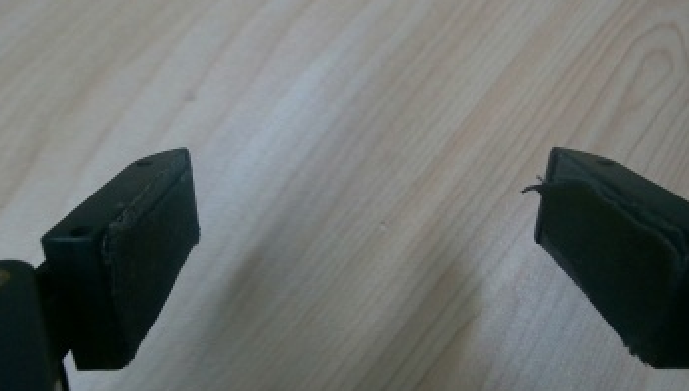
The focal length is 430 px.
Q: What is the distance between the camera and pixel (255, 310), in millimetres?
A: 117 millimetres
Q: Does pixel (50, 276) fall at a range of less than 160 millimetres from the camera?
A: yes
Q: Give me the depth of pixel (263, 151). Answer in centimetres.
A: 13.3 centimetres
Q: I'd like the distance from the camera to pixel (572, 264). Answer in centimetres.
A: 9.1 centimetres
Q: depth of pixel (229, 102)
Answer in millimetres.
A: 139 millimetres
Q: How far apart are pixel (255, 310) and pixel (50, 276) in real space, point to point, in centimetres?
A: 5.8 centimetres
